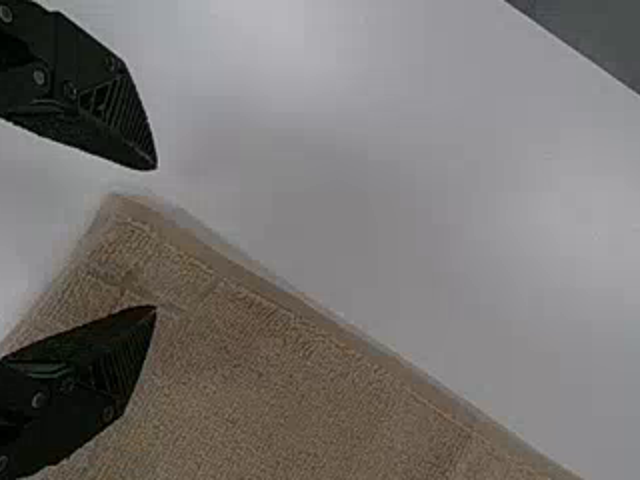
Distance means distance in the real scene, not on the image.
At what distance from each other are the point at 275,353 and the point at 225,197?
80 millimetres

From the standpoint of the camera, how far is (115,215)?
0.20 meters

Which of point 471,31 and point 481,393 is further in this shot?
point 471,31

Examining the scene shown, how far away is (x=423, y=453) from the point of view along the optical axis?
21.2 cm

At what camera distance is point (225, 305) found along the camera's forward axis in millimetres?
206

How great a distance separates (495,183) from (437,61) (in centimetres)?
7.8

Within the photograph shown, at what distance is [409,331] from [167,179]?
14.3 cm

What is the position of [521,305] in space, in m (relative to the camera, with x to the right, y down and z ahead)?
(0.109, 0.035, 0.235)

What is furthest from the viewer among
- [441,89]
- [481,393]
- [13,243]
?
[441,89]

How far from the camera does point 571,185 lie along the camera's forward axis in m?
0.25

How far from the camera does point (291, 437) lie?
0.20 meters

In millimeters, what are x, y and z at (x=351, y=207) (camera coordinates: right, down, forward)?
(16, -17, 227)

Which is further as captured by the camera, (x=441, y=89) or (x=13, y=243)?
(x=441, y=89)

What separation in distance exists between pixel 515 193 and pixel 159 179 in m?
0.19

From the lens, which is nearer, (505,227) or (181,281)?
(181,281)

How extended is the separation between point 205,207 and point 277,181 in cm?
3.8

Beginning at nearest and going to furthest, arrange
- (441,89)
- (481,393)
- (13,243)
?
(13,243) < (481,393) < (441,89)

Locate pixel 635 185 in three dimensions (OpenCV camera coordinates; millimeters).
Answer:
(190, -33, 262)

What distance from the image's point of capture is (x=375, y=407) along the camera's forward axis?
21.1cm

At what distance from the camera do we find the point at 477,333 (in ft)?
0.75

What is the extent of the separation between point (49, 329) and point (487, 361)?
0.21 meters

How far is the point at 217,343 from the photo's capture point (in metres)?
0.20

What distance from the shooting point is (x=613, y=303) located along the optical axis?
9.68 inches
